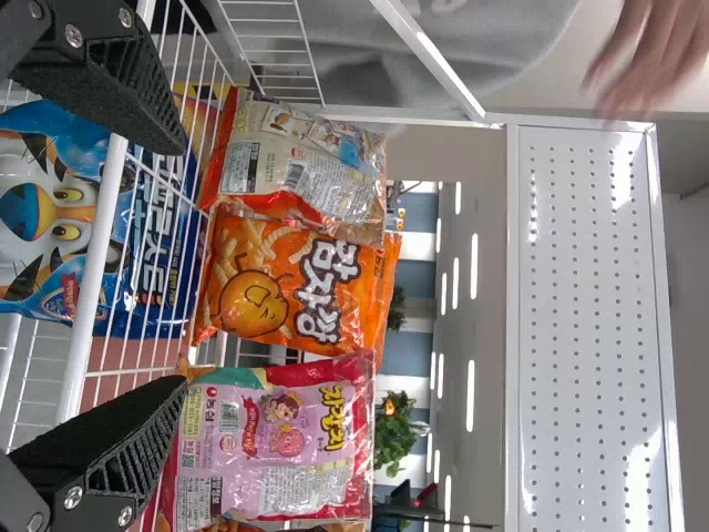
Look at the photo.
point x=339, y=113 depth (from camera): 23.0 in
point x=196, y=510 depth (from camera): 15.3 in
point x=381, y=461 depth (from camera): 296.5 in
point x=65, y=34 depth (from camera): 3.8 in
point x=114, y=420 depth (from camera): 4.9 in
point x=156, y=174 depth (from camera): 17.8 in
